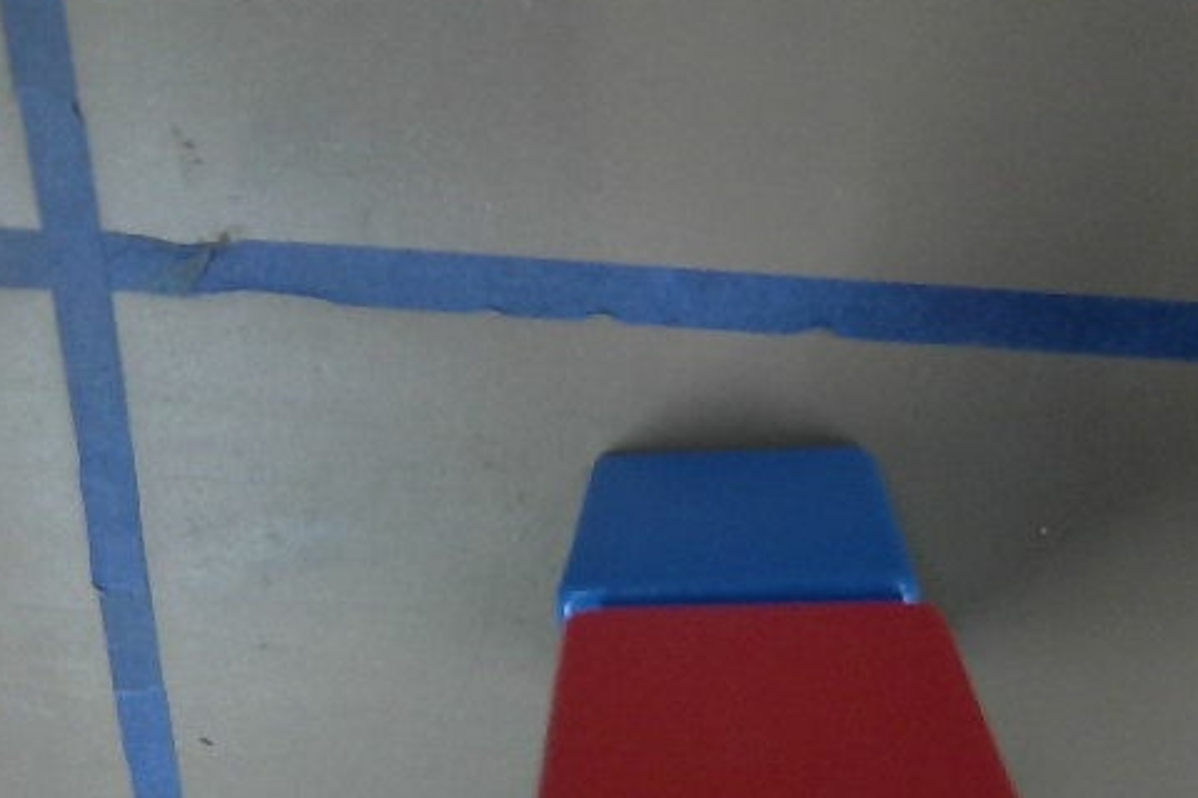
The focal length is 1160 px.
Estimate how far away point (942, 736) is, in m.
0.126
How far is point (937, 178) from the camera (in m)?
0.182
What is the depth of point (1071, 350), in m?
0.193
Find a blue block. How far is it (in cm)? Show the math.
Location: (680, 527)
Edges: (574, 536), (895, 520)
Size in the image = sqrt((895 - 574)^2 + (536 - 520)^2) = 321 px
Real size ≈ 4.8 cm
Distance from the camera = focal length * real size / size in the image = 1160 * 4.8 / 321 = 17.3 cm
